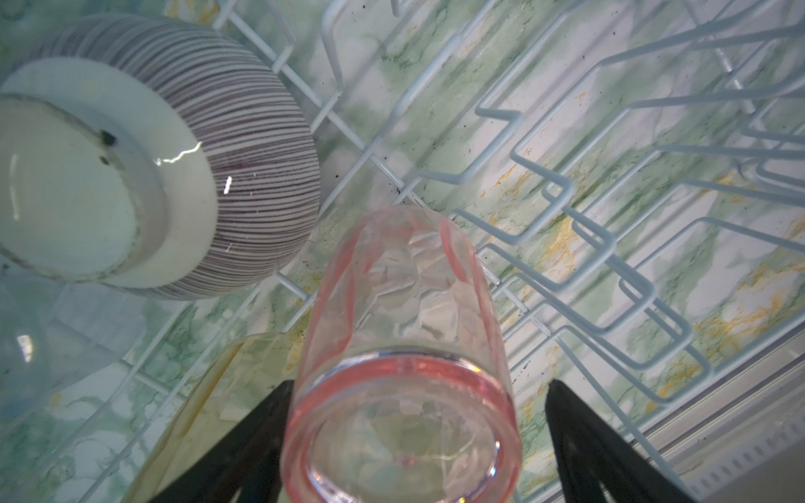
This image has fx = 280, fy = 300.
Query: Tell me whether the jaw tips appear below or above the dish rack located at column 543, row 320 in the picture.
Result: The jaw tips appear below the dish rack located at column 543, row 320 in the picture.
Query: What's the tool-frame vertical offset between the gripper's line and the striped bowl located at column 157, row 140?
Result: Aligning the fingers with the striped bowl, as seen in the wrist camera, takes a vertical move of 0.073 m up.
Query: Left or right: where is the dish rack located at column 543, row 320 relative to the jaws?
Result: To grasp the dish rack, the jaws have to slide right.
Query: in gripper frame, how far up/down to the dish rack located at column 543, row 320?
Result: For the arm to point straight at the dish rack located at column 543, row 320, its up/down shift in gripper coordinates is 0.055 m down.
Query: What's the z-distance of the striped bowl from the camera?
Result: The striped bowl sits 0.086 m from the camera.
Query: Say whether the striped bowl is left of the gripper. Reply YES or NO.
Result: YES
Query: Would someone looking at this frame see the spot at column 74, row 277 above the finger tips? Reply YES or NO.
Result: YES.
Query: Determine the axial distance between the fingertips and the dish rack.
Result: Measured along the approach axis, the fingertips are short of the dish rack by 0.092 m.
